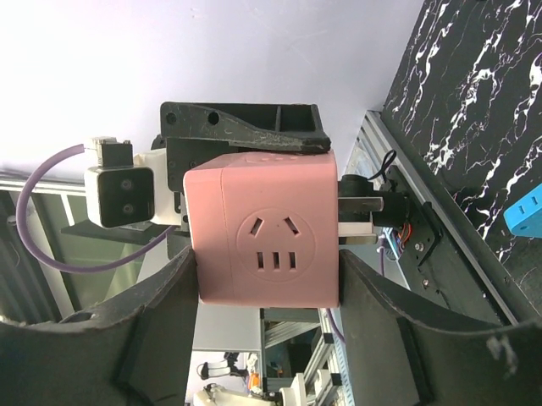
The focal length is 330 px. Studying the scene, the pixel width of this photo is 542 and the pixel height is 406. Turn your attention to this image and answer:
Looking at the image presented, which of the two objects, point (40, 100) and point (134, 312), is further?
point (40, 100)

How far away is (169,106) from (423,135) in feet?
1.542

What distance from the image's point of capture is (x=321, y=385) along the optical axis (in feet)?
2.885

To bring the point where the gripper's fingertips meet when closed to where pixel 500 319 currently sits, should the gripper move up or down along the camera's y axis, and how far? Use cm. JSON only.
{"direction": "down", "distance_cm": 10.7}

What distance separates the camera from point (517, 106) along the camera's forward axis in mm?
373

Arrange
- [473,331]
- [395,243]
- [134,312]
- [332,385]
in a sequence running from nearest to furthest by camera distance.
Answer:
[473,331] → [134,312] → [395,243] → [332,385]

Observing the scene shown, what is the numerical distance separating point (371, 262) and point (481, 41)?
0.434 metres

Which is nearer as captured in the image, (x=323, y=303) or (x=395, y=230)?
(x=323, y=303)

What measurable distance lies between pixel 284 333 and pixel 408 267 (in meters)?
2.141

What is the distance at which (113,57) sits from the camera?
67.2cm

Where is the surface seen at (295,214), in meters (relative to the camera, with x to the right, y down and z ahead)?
(0.008, 0.003, 0.125)

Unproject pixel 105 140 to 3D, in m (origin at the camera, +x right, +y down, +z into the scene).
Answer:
(-0.118, -0.046, 0.230)

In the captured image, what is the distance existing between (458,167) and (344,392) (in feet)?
1.917

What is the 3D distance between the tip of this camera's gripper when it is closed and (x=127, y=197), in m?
0.137

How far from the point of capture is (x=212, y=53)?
0.677 m

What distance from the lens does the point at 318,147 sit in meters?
0.148

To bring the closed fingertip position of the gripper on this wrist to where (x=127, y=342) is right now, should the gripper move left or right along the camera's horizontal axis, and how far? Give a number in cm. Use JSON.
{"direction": "left", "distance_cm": 2.5}

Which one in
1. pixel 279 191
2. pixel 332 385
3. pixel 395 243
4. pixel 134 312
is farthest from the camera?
pixel 332 385

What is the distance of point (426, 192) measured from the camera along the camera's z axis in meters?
0.526

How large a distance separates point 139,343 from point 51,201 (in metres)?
2.762

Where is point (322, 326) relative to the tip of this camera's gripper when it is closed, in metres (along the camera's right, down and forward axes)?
(0.140, 0.327, 0.808)

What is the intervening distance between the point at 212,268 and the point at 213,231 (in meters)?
0.016

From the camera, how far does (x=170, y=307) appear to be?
0.279 ft

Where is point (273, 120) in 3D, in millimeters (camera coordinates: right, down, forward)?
(-1, -56, 215)

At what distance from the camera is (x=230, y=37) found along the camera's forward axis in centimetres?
66.0

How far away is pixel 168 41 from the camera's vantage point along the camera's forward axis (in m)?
0.658

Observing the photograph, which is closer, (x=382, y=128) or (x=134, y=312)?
(x=134, y=312)
